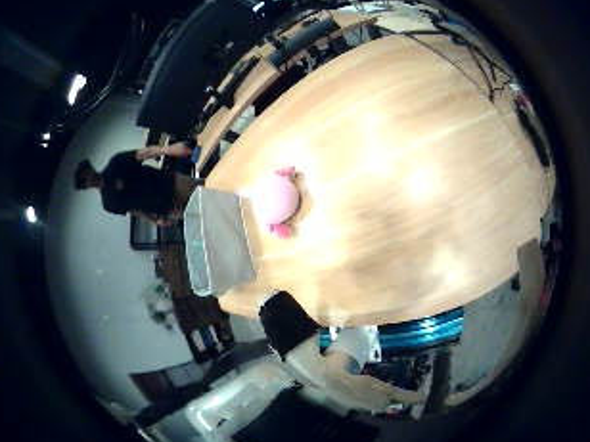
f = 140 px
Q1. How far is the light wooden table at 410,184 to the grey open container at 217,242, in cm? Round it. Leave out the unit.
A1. 49

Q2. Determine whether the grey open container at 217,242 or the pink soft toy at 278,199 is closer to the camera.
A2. pink soft toy

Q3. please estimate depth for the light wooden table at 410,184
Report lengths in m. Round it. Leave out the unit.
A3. 0.22

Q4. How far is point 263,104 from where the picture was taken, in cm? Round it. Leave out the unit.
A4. 91

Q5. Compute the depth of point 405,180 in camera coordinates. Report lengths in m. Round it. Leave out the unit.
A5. 0.22

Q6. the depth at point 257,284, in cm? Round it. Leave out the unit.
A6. 46

